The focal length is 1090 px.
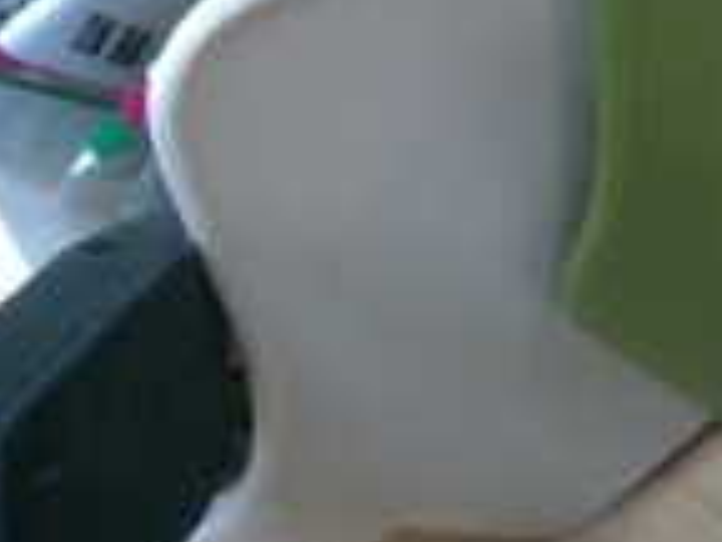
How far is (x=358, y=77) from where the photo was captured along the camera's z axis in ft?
0.281

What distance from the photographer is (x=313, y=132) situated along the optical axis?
0.087 metres

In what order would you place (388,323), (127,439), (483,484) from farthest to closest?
(483,484), (388,323), (127,439)

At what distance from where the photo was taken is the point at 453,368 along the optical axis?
0.114 m

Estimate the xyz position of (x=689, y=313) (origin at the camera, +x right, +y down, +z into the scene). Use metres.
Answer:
(0.041, 0.005, 0.132)

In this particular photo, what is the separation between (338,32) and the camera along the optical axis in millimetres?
83

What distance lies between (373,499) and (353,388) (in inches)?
0.94

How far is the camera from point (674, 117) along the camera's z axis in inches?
4.21

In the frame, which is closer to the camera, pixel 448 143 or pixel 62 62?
pixel 448 143

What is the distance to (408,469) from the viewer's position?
12.4cm

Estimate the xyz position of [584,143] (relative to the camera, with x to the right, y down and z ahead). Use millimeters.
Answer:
(21, -12, 102)

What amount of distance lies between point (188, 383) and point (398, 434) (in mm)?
34

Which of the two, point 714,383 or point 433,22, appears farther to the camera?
point 714,383

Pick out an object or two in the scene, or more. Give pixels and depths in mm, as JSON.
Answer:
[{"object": "white wall", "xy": [403, 243], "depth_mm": 97}]

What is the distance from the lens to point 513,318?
0.113m

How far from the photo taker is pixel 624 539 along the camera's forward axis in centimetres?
16.9
